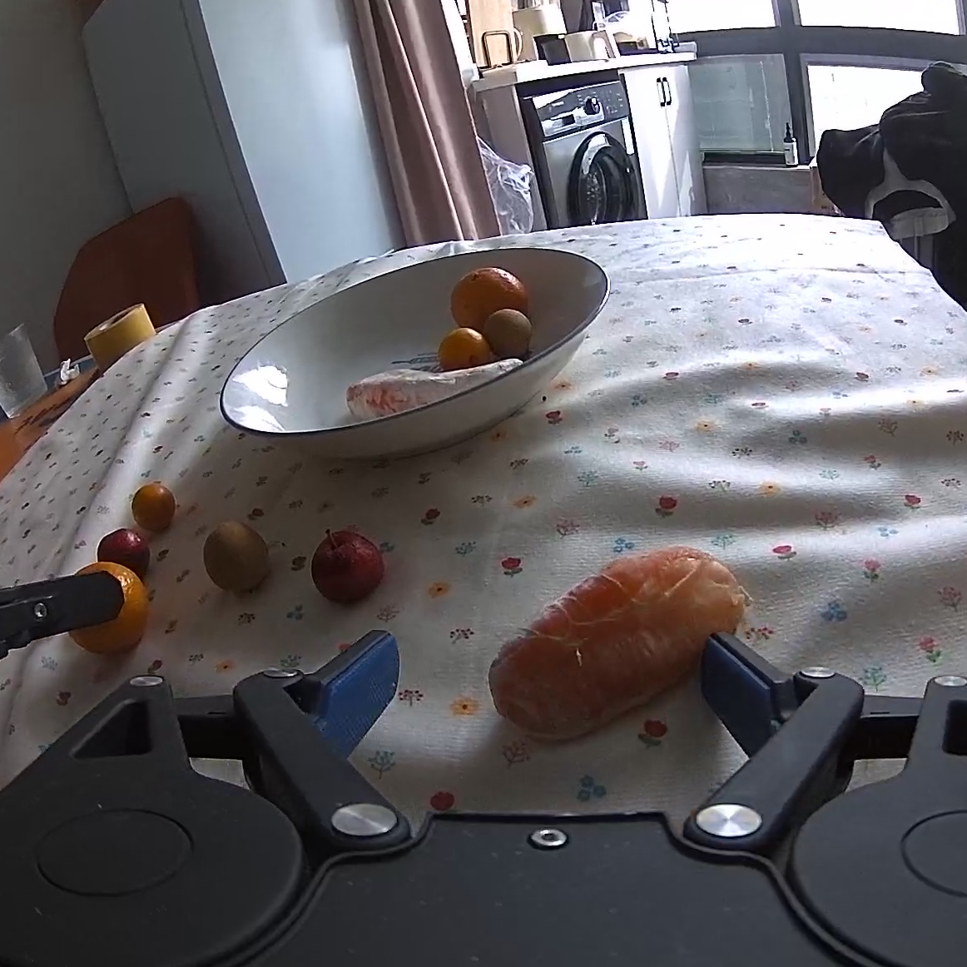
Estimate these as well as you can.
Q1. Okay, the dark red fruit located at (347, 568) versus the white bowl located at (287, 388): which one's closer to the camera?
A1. The dark red fruit

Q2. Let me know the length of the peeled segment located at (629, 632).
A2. 0.067 meters

